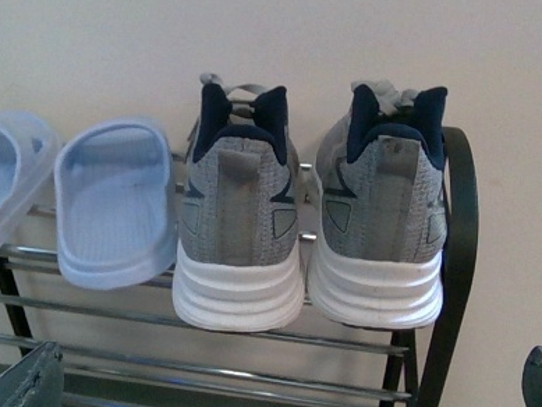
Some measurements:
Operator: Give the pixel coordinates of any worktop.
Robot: not in this picture
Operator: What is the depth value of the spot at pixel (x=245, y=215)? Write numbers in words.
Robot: thirty-three centimetres
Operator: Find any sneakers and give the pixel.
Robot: (x=237, y=216)
